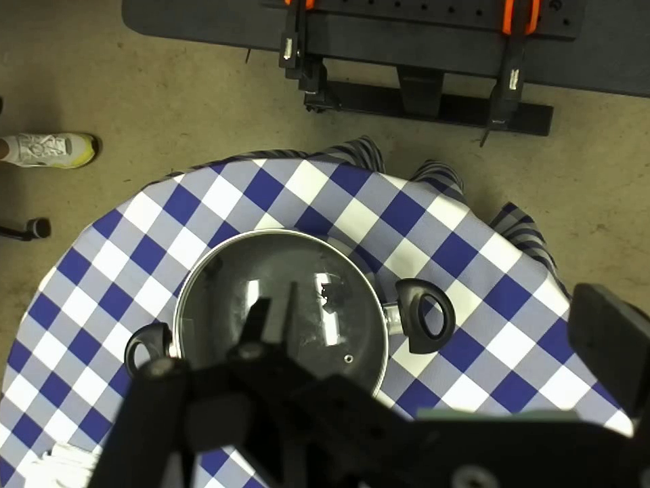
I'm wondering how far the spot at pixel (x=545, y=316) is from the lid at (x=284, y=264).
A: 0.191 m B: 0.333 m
B
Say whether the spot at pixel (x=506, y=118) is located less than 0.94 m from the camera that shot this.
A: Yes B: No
A
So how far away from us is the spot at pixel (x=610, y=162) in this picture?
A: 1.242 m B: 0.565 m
A
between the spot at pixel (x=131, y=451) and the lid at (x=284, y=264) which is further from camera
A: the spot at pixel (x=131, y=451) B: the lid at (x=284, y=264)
B
